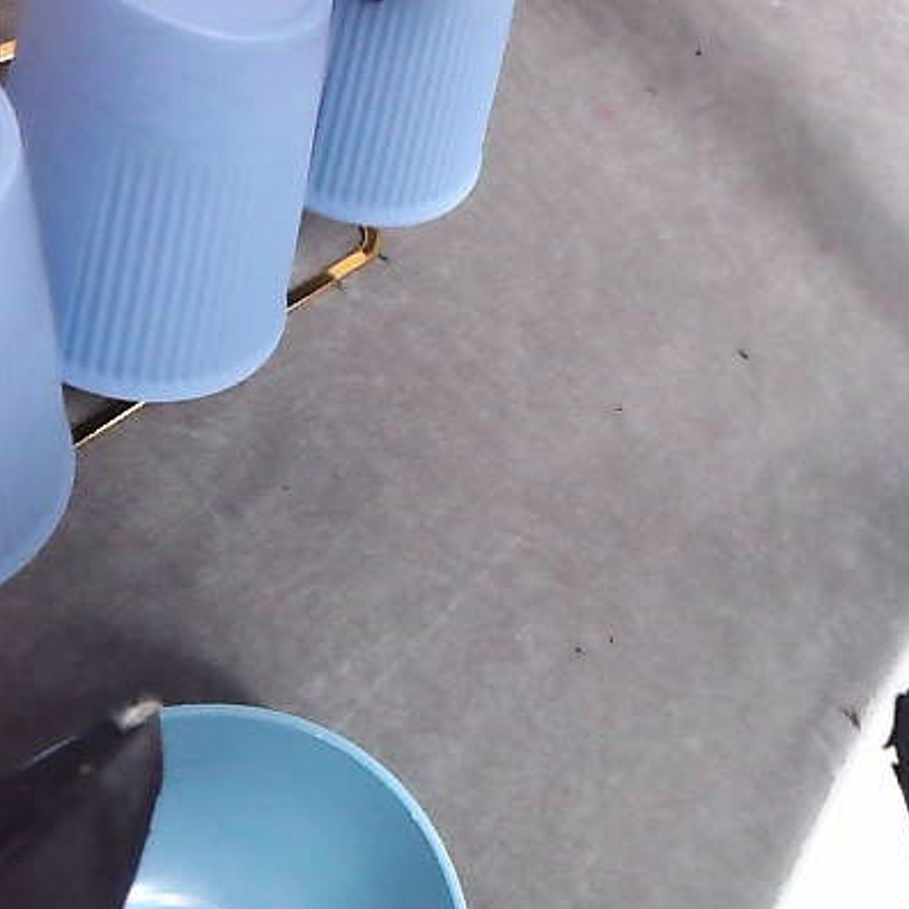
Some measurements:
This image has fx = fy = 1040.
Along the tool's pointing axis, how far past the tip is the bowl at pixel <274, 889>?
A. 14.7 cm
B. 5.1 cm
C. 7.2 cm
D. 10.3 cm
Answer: D
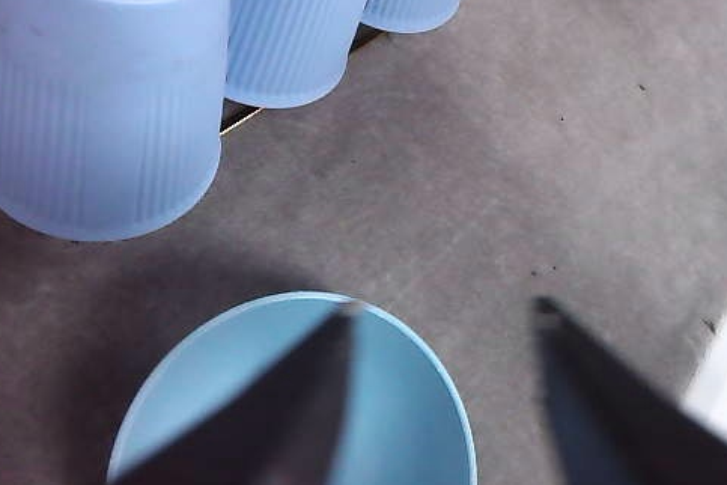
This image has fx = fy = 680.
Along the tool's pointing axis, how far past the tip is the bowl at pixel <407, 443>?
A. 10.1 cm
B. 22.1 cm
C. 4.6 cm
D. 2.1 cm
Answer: A
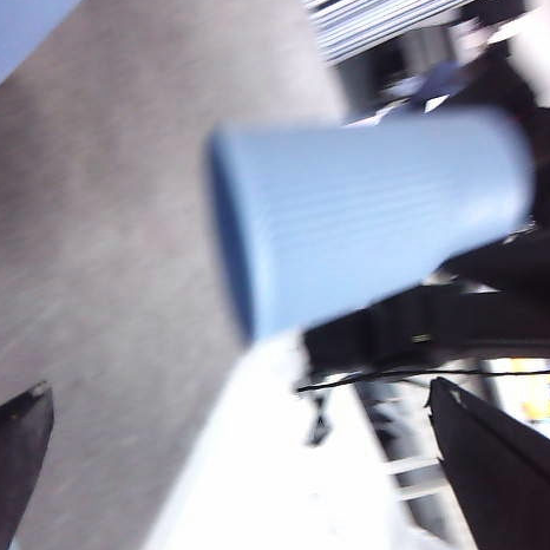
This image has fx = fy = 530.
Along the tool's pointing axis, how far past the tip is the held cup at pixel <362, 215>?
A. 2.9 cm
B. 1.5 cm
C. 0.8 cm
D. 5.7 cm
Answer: A
